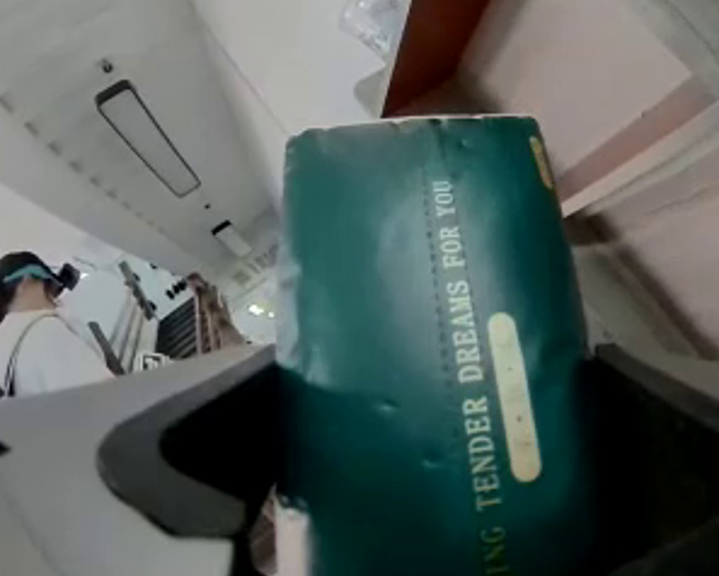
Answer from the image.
**how much further is the surface at (165, 248) than the glossy green tissue pack at (427, 286) from the cam**
358 cm

**how much further is the surface at (436, 386) than the surface at (691, 415) from the cam**
3 cm

**how much further is the surface at (335, 61) than the surface at (519, 257) from the cam**
59 cm

**Order the surface at (211, 359) and the surface at (129, 214) by distance to the camera: which is closest?**
The surface at (211, 359)

